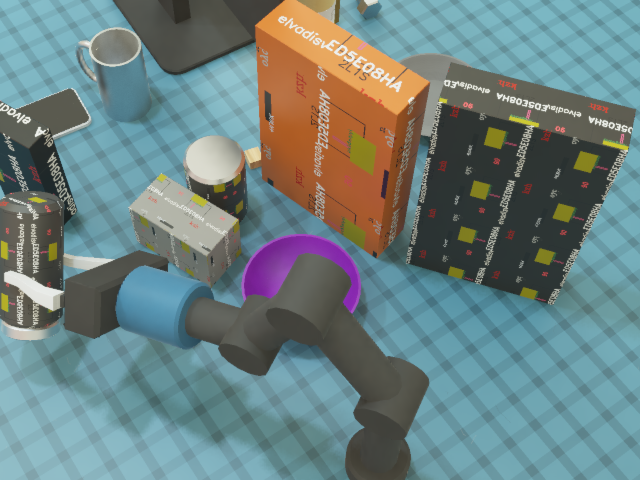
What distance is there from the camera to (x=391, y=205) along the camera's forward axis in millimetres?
1144

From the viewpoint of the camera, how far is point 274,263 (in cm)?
119.7

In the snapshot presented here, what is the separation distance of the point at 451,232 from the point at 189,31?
52.5 centimetres

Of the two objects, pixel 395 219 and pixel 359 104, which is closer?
pixel 359 104

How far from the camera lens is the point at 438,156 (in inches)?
40.34

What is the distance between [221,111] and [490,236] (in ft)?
1.433

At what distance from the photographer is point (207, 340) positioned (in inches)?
37.54

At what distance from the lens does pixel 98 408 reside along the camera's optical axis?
111.1 centimetres

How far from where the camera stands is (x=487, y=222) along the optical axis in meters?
1.095

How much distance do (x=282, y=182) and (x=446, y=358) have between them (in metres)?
0.307

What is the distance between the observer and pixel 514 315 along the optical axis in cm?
118.8

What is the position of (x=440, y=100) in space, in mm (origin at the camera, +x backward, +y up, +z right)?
(-955, 137, 118)

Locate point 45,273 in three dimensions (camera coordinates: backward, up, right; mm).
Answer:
(-1040, -36, -293)

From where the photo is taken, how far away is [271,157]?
122.4 cm

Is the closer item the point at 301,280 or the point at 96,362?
the point at 301,280

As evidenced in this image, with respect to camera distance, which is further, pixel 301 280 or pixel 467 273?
pixel 467 273

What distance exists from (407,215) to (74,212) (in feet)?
1.402

